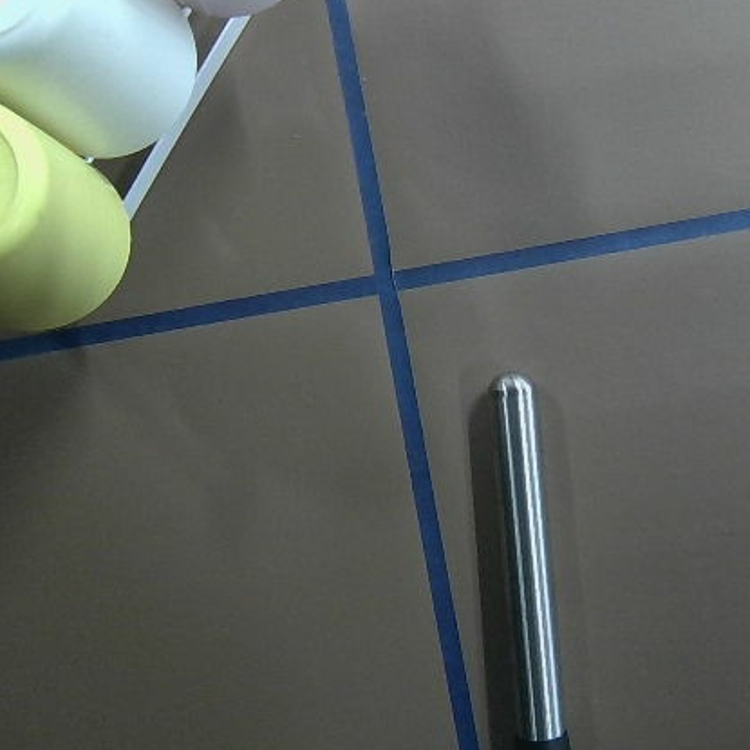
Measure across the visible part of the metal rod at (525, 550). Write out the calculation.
Real size ≈ 17.3 cm
Edge pixels: (510, 374), (543, 740)
Size in pixels = √((543 − 510)² + (740 − 374)²) = 367 px
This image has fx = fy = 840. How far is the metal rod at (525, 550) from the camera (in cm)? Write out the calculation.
Depth = focal length × real size / size in pixels = 840 × 17.3 / 367 = 39.6 cm
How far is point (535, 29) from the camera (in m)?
0.41
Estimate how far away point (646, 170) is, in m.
0.41
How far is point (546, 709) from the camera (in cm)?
39.7
